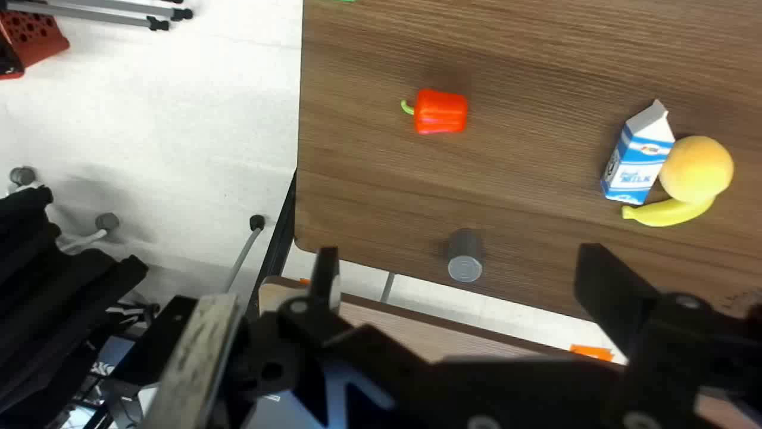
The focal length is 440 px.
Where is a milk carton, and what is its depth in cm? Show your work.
Pixel: (637, 157)
Edges: (615, 200), (663, 105)
Apparent size = √((663 - 615)² + (200 - 105)²) = 106 px
Real size ≈ 10.5 cm
Distance from the camera = focal length × real size / apparent size = 440 × 10.5 / 106 = 43.6 cm
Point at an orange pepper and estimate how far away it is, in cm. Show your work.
Pixel: (442, 111)
Edges: (433, 89), (433, 133)
Apparent size = 133 - 89 = 44 px
Real size ≈ 4.7 cm
Distance from the camera = focal length × real size / apparent size = 440 × 4.7 / 44 = 47.0 cm
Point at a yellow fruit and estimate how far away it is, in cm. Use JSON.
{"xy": [698, 168], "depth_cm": 42.1}
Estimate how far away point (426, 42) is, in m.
0.485
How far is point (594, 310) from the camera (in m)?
0.149
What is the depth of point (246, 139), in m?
1.620
